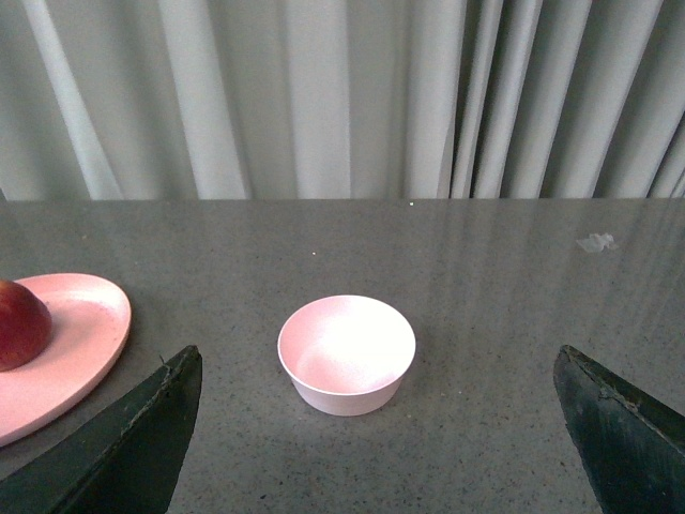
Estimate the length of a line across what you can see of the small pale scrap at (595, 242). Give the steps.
Real span: about 5.6 cm
Edges: (576, 242), (614, 242)
Span in the image = 614 - 576 = 38 px
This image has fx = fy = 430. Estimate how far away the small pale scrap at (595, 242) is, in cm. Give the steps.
Distance from the camera = focal length * real span / span in the image = 430 * 5.6 / 38 = 63.4 cm
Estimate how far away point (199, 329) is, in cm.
45.4
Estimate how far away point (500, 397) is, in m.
0.380
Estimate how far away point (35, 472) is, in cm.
6.2
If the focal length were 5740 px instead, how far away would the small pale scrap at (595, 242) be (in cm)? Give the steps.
Distance from the camera = focal length * real span / span in the image = 5740 * 5.6 / 38 = 845.9 cm
